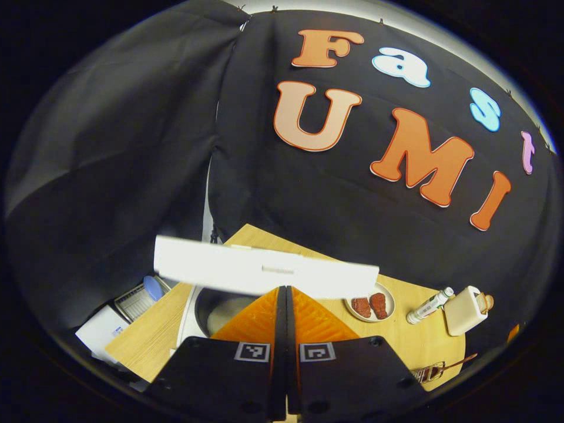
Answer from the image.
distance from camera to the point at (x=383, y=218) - 64.8 cm.
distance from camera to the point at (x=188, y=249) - 17.1 cm.
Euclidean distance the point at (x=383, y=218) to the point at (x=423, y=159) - 30.2 cm.
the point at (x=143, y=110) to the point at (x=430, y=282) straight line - 145.0 cm.
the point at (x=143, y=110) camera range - 40.9 cm.
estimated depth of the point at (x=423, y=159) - 49.5 cm.
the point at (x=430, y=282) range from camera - 65.0 cm.
